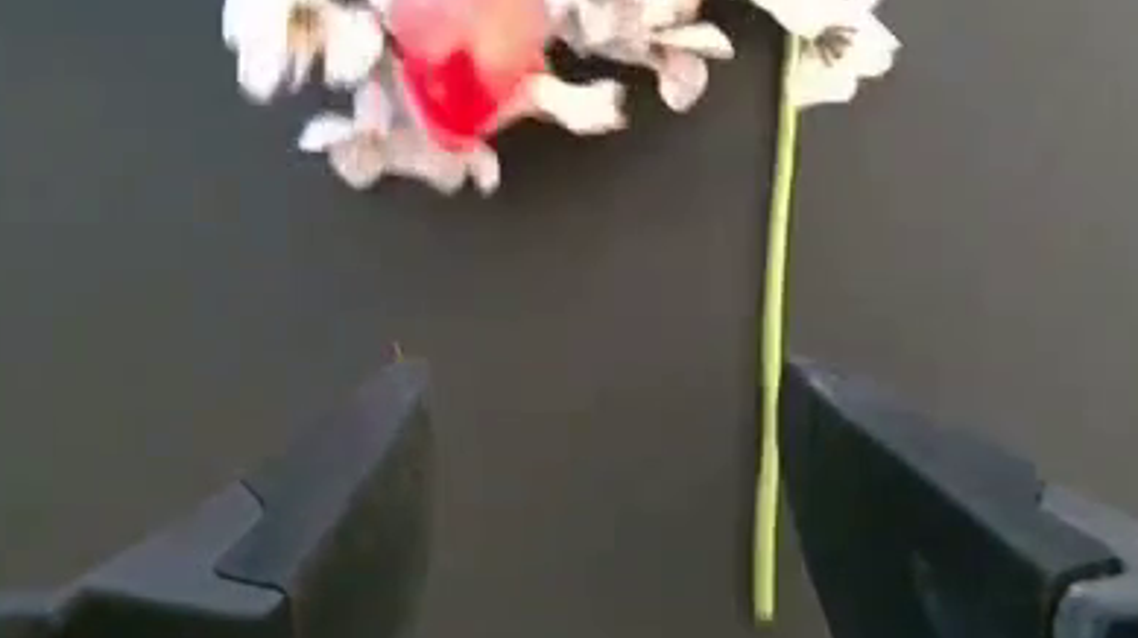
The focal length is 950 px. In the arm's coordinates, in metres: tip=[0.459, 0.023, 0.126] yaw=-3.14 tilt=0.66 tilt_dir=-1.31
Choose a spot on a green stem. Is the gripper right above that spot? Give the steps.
Green stem: pixel (791, 115)
Going straight down, the gripper lands at: (684, 451)
Gap right in the image ≈ 0.030 m
Gap up in the image ≈ 0.085 m
Image right, in the arm's axes = (cos(yaw), sin(yaw)) = (cos(-3.14), sin(-3.14)) = (-1.000, -0.002)
Image up, in the arm's axes = (-sin(yaw), cos(yaw)) = (0.002, -1.000)
Move = gap right × image right + gap up × image up = 0.030 × (-1.000, -0.002) + 0.085 × (0.002, -1.000) = (-0.030, -0.085) m
New position = tip + move = (0.459, 0.023) + (-0.030, -0.085) = (0.429, -0.062) m
Distance to move = √((-0.030)² + (-0.085)²) = 0.090 m
Lined up (within 0.02 m)? 0.090 ≥ 0.02, so no
